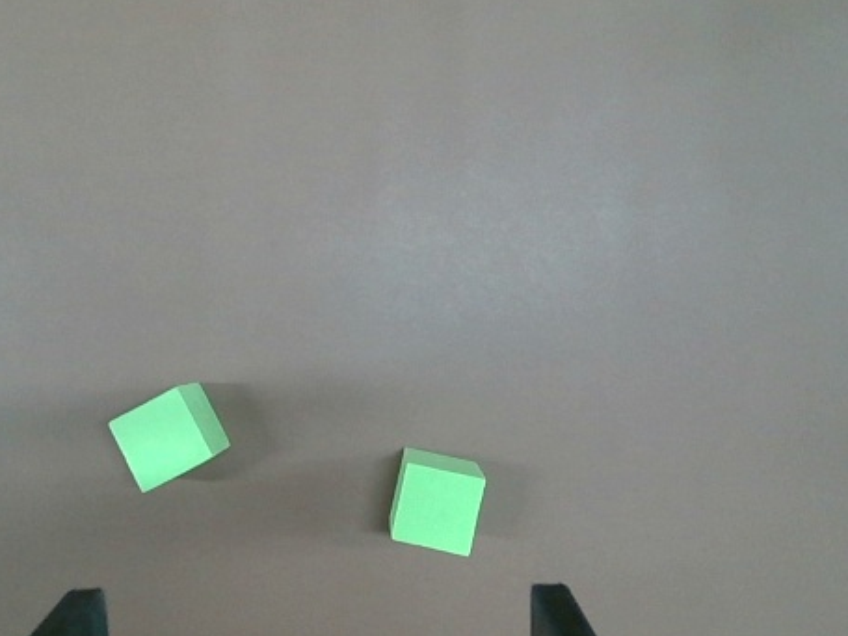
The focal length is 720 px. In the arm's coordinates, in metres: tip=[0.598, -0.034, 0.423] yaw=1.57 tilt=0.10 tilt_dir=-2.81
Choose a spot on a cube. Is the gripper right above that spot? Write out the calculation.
Cube: at (441, 488)
Going straight down, the gripper lands at: (369, 396)
Offset right in the image ~ 0.054 m
Offset up in the image ~ -0.064 m
Image right, in the arm's axes = (cos(yaw), sin(yaw)) = (cos(1.57), sin(1.57)) = (0.001, 1.000)
Image up, in the arm's axes = (-sin(yaw), cos(yaw)) = (-1.000, 0.001)
Move = offset right * image right + offset up * image up = 0.054 * (0.001, 1.000) + (-0.064) * (-1.000, 0.001) = (0.064, 0.054) m
Goal = tip + move = (0.598, -0.034) + (0.064, 0.054) = (0.662, 0.020) m
Length of the move = sqrt(0.064**2 + 0.054**2) = 0.084 m
Lined up (within 0.02 m)? 0.084 >= 0.02, so no
